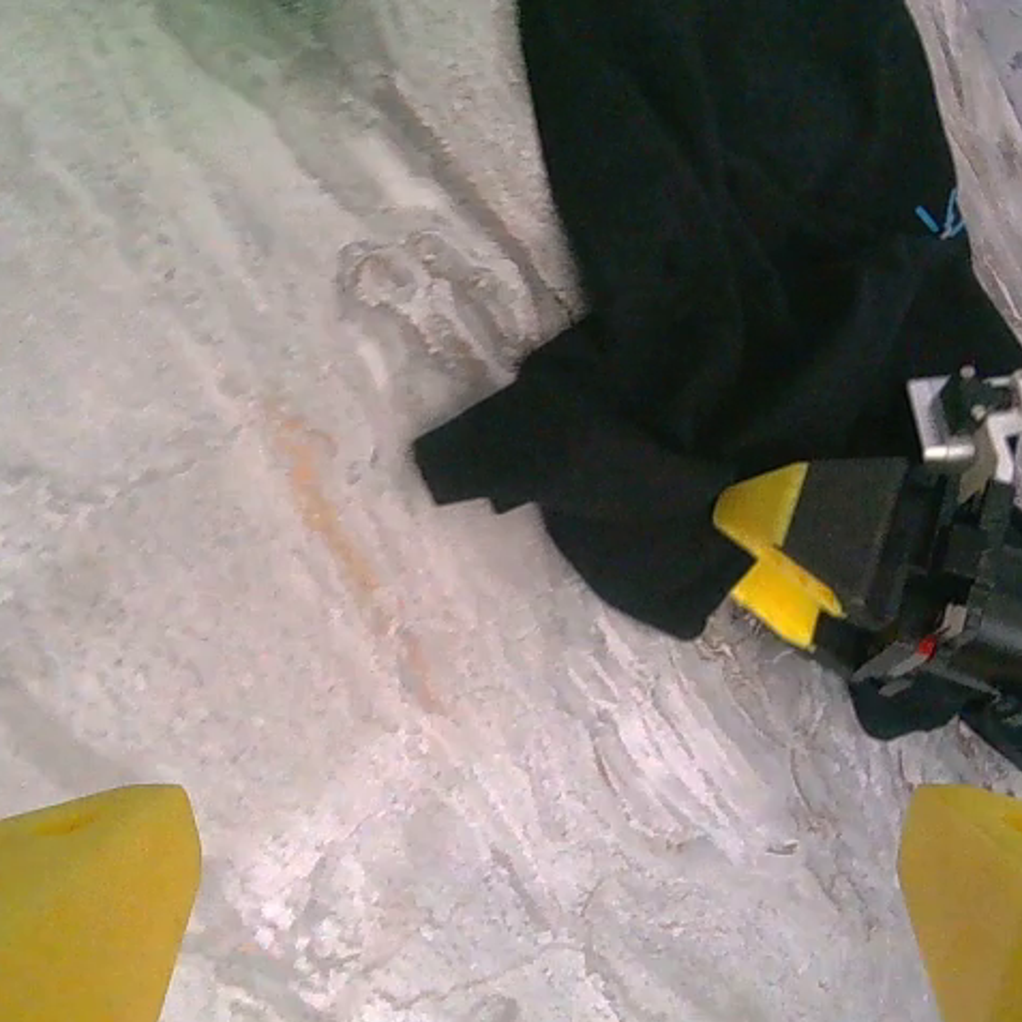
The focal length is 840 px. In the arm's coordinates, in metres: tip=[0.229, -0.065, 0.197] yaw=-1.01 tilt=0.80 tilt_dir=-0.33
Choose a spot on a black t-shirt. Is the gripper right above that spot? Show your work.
Black t-shirt: pixel (740, 281)
Where the gripper would land: (144, 649)
Gap right in the picture: about 0.228 m
Gap up in the picture: about 0.140 m
Picture right, in the arm's axes = (cos(yaw), sin(yaw)) = (cos(-1.01), sin(-1.01)) = (0.532, -0.847)
Picture up, in the arm's axes = (-sin(yaw), cos(yaw)) = (0.847, 0.532)
Move = gap right * picture right + gap up * picture up = 0.228 * (0.532, -0.847) + 0.140 * (0.847, 0.532) = (0.240, -0.119) m
New position = tip + move = (0.229, -0.065) + (0.240, -0.119) = (0.469, -0.184) m
Length of the move = sqrt(0.240^2 + (-0.119)^2) = 0.268 m
Lined up (within 0.02 m)? 0.268 >= 0.02, so no
